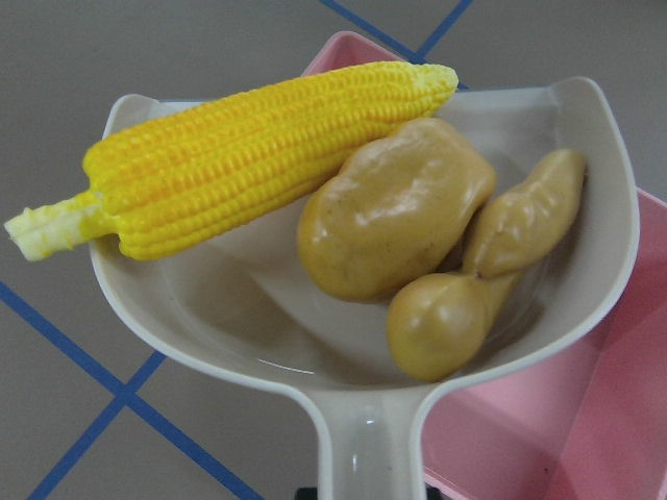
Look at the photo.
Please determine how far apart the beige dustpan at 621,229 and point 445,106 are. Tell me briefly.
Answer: The distance of the beige dustpan at 621,229 from point 445,106 is about 93 millimetres.
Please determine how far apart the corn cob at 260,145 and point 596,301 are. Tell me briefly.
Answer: The distance of the corn cob at 260,145 from point 596,301 is about 136 millimetres.
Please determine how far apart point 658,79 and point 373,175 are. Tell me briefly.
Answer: The distance of point 658,79 from point 373,175 is about 475 millimetres.
